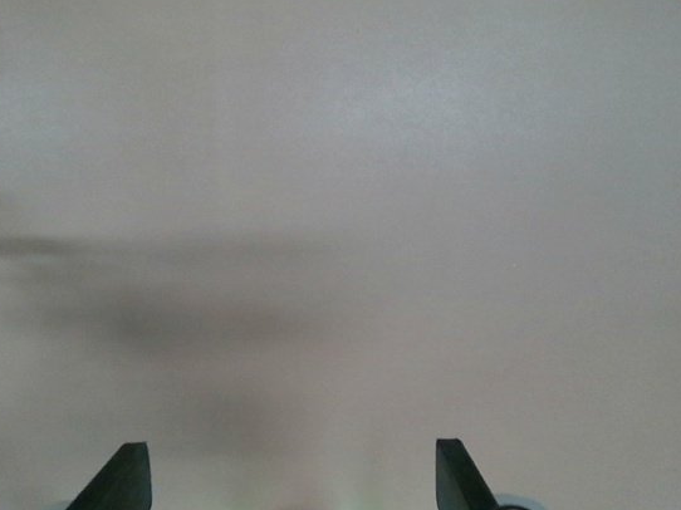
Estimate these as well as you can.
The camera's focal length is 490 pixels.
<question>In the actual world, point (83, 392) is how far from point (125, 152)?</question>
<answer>roughly 33.1 cm</answer>
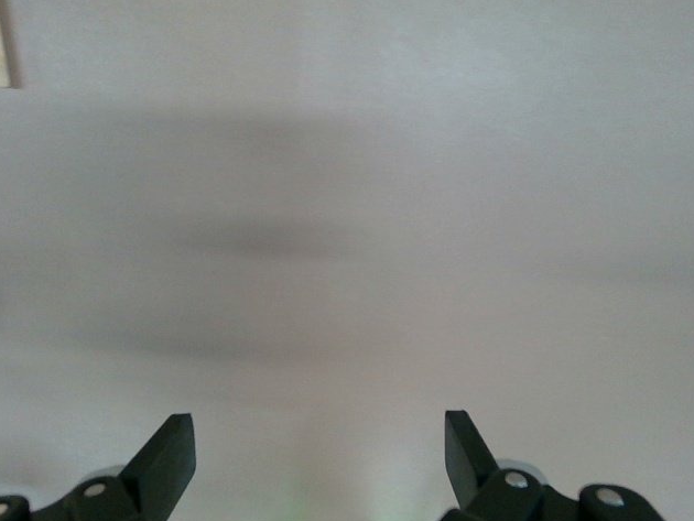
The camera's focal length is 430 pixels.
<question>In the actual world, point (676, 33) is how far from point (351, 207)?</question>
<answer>roughly 33.1 cm</answer>
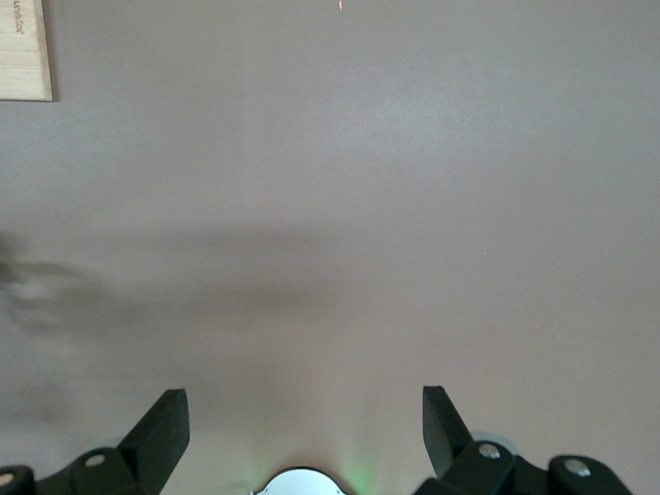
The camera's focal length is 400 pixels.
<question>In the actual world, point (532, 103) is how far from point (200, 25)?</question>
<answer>roughly 48.1 cm</answer>
